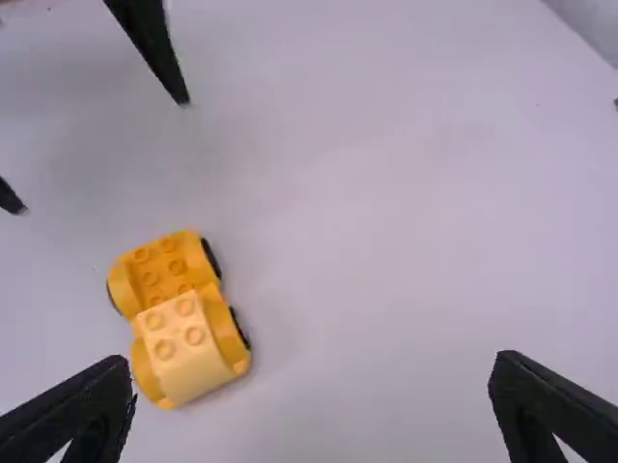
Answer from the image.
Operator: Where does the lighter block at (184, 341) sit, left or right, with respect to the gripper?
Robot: Left.
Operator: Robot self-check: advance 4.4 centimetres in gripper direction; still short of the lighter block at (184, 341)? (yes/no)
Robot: Yes.
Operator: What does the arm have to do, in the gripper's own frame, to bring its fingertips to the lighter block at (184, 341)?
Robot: 6.3 centimetres to the left, 5.6 centimetres down, 7.5 centimetres forward.
